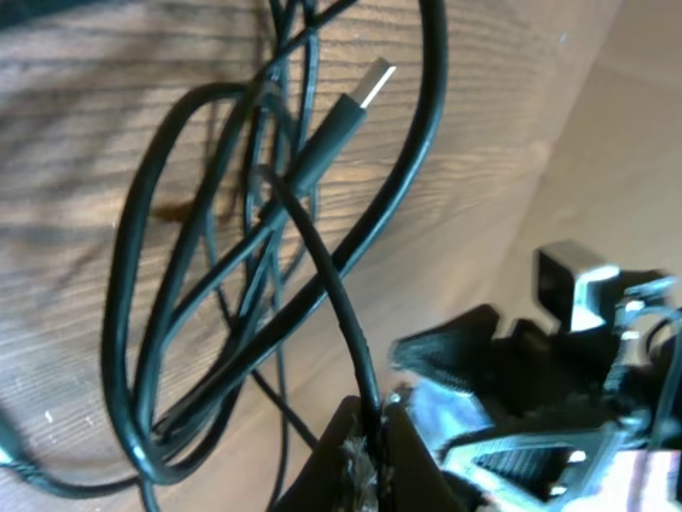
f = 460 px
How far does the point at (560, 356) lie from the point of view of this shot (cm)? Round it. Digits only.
27

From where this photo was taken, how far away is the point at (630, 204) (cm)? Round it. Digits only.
80

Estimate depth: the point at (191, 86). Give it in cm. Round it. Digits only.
15

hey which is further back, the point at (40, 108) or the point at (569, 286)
point at (569, 286)

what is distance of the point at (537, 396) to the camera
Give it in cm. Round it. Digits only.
26

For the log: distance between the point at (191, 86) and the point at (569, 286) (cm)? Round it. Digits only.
20

